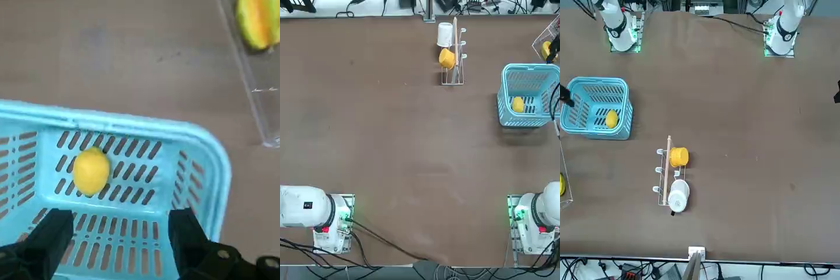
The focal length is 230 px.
A string stretched from the yellow fruit at 91,171 to point 19,153 would measure 12 cm.
The distance between the lens and point 145,184 is 44 cm.
In this image, the depth of the yellow fruit at 91,171 is roughly 38 cm.
Point 146,195 sits 44 cm from the camera.
From the lens, point 102,25 is about 39 cm away.
